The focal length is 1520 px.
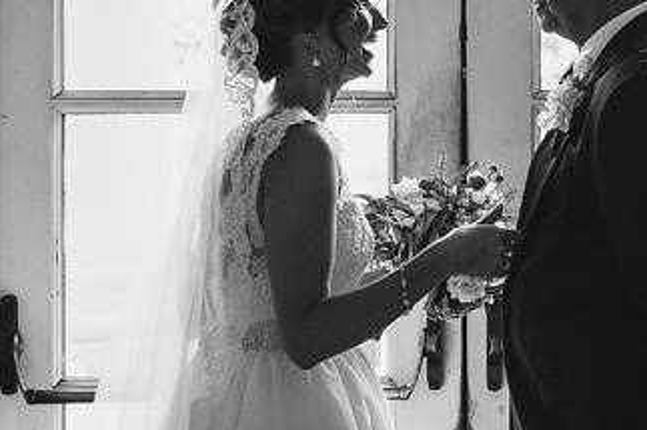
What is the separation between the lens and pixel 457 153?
2.65 metres

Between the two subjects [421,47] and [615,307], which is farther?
[421,47]

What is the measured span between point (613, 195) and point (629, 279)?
117mm

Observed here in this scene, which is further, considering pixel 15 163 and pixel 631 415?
pixel 15 163

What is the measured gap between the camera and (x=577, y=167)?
7.03 feet

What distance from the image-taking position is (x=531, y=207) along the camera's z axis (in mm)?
2232

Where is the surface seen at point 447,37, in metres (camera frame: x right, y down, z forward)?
(0.22, -0.31, 2.64)

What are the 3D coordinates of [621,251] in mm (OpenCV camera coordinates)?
(402, 49, 2032)

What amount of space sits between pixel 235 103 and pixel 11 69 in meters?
0.54

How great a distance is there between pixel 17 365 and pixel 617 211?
46.3 inches

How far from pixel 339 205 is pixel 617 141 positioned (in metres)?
0.48

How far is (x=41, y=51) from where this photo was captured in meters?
2.70

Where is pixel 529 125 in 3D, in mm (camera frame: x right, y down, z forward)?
(360, -157, 2632)

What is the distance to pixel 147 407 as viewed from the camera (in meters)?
2.33

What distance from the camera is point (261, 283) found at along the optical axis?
2296mm

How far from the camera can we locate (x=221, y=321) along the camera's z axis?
91.1 inches

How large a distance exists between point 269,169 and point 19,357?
2.40 ft

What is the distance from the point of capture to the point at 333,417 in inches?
89.6

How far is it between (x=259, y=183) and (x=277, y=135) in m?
0.08

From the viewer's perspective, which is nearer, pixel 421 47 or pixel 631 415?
pixel 631 415

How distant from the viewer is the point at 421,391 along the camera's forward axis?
8.83 feet
